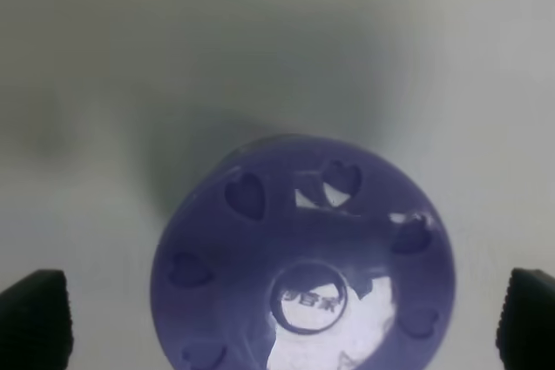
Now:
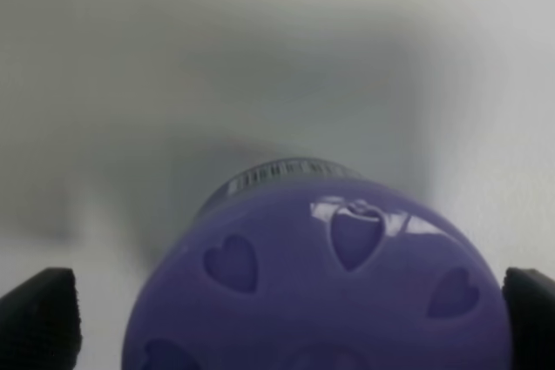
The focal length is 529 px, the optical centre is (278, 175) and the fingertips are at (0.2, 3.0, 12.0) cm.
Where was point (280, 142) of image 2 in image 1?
[283, 123]
